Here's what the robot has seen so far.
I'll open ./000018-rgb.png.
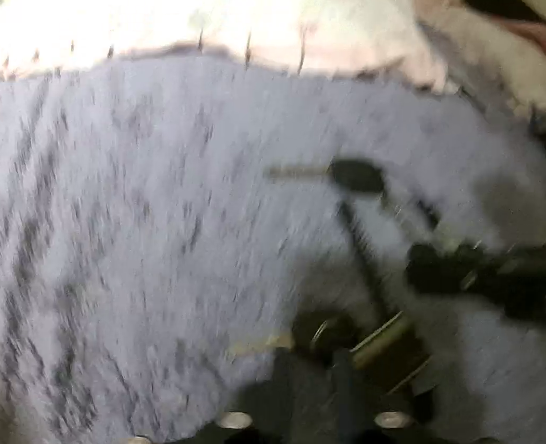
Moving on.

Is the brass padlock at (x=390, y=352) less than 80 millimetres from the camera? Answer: No
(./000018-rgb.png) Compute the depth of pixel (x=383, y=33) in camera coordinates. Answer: Maybe 293 millimetres.
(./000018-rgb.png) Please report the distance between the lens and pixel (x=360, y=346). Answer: 134 millimetres, roughly.
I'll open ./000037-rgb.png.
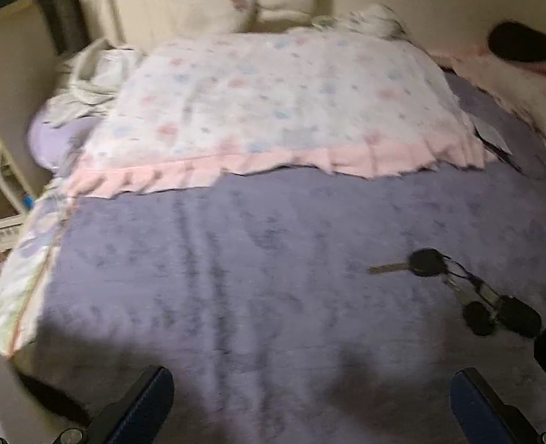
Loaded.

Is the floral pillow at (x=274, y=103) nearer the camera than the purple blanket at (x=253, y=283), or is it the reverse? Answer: The purple blanket is closest.
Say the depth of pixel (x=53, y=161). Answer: It's roughly 475 millimetres from the lens.
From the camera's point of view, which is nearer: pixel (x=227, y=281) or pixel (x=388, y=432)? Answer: Pixel (x=388, y=432), I think.
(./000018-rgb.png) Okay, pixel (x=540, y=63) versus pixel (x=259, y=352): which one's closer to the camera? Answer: Pixel (x=259, y=352) is closer.
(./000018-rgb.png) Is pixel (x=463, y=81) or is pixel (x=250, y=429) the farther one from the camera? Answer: Pixel (x=463, y=81) lies farther out.
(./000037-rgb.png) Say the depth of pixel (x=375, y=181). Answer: Maybe 391 millimetres.
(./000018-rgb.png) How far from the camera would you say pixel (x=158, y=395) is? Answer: 117 millimetres or so.
